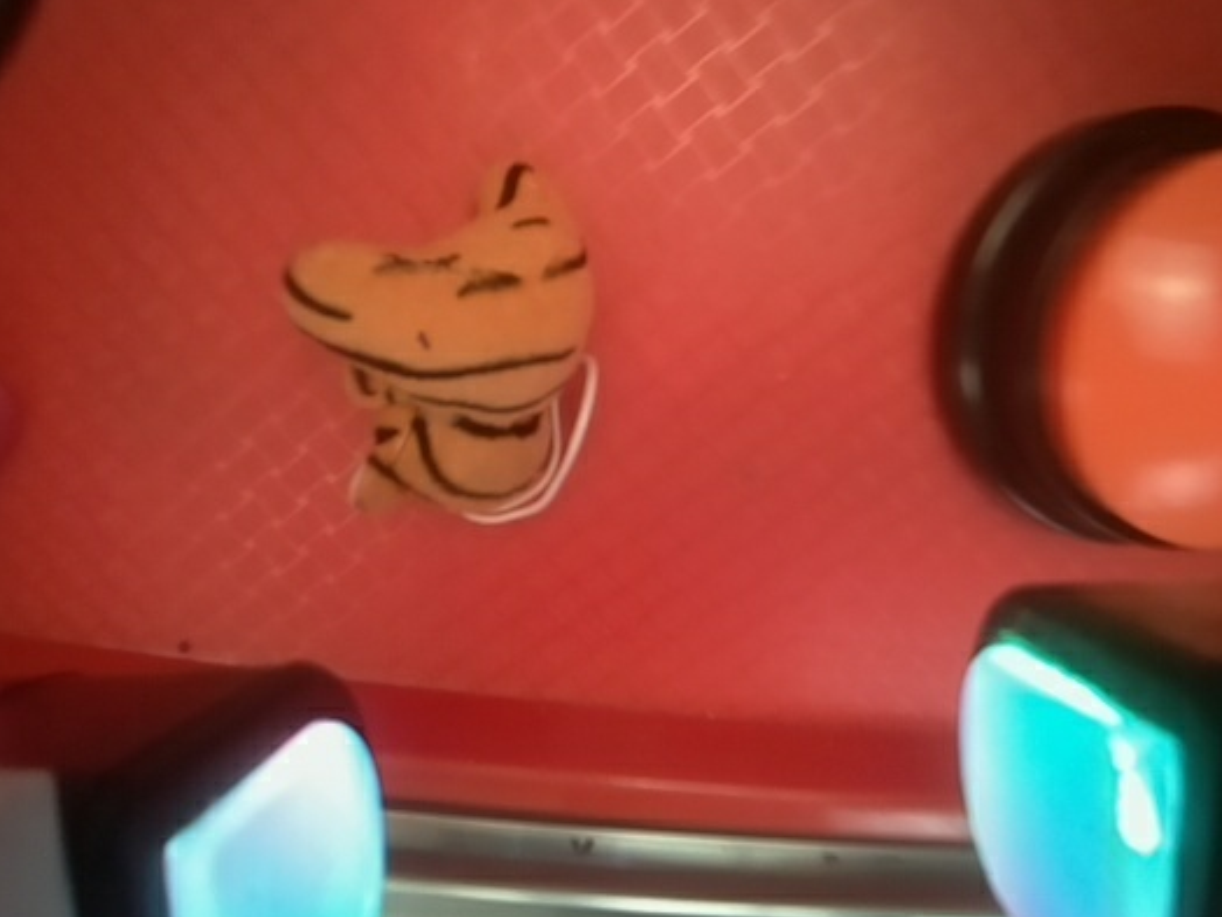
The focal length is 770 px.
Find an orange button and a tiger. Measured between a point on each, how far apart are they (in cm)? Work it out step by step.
Orange button: at (1213, 346), depth ≈ 12.0 cm
Tiger: at (448, 367), depth ≈ 10.8 cm
Gap across the image ≈ 11.9 cm
Depth gap = 12.0 − 10.8 = 1.2 cm
Total distance = √(gap across the image² + depth gap²) = √(11.9² + 1.2²) = 12.0 cm
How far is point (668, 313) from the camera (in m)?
0.147
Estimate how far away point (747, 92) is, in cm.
13.8
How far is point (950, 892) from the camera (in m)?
0.166
